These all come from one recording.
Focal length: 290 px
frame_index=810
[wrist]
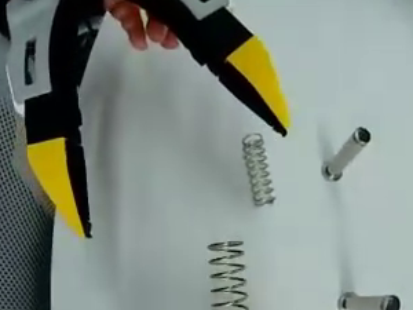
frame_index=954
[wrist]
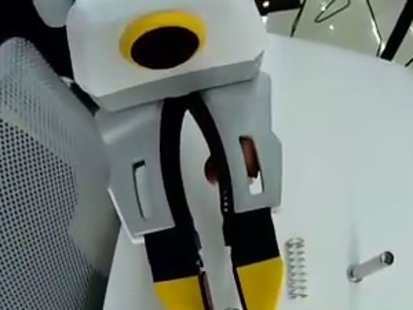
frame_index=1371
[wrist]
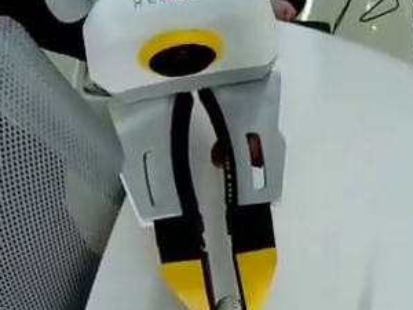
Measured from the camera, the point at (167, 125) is 0.139 m away.
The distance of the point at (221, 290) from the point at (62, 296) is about 0.136 m.
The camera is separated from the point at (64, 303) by 0.205 m.
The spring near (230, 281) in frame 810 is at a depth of 0.177 m.
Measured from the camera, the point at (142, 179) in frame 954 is 0.129 m away.
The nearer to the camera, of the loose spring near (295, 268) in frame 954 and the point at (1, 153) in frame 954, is the point at (1, 153) in frame 954.
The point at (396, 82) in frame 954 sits 0.381 m from the camera.
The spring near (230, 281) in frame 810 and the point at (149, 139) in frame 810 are 0.125 m apart.
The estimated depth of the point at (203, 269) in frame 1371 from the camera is 0.135 m.
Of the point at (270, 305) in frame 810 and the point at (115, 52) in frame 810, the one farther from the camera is the point at (115, 52) in frame 810.
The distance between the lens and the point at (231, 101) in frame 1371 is 0.136 m.
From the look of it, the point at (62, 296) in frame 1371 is 0.205 m from the camera.
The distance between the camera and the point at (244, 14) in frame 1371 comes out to 0.081 m.
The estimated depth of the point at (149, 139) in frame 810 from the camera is 0.231 m.
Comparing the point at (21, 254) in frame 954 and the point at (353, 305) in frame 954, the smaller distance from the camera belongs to the point at (21, 254) in frame 954.
